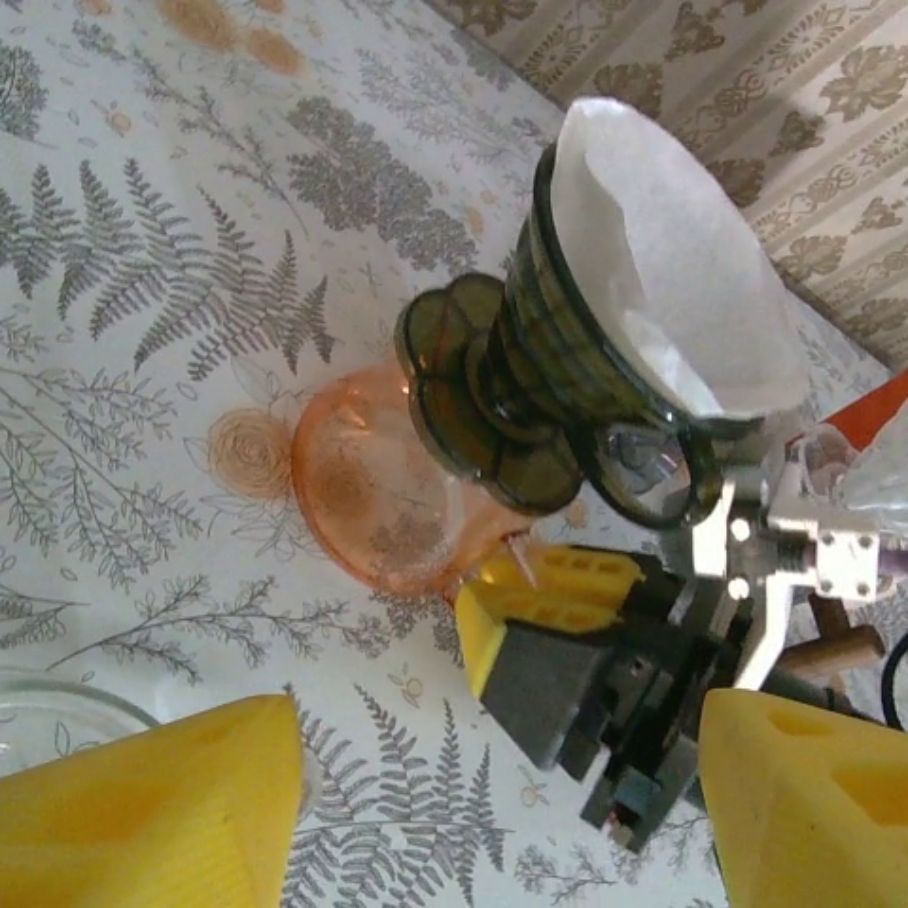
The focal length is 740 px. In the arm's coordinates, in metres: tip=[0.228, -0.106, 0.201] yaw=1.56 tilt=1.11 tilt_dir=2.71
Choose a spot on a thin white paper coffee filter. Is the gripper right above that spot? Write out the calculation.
Thin white paper coffee filter: at (672, 269)
Spot straight below the gripper: (102, 807)
Gap right in the picture ~ 0.077 m
Gap up in the picture ~ 0.132 m
Picture right, in the arm's axes = (cos(yaw), sin(yaw)) = (cos(1.56), sin(1.56)) = (0.011, 1.000)
Picture up, in the arm's axes = (-sin(yaw), cos(yaw)) = (-1.000, 0.011)
Move = gap right * picture right + gap up * picture up = 0.077 * (0.011, 1.000) + 0.132 * (-1.000, 0.011) = (-0.131, 0.078) m
New position = tip + move = (0.228, -0.106) + (-0.131, 0.078) = (0.097, -0.028) m
Length of the move = sqrt((-0.131)**2 + 0.078**2) = 0.152 m
Lined up (within 0.02 m)? 0.152 >= 0.02, so no
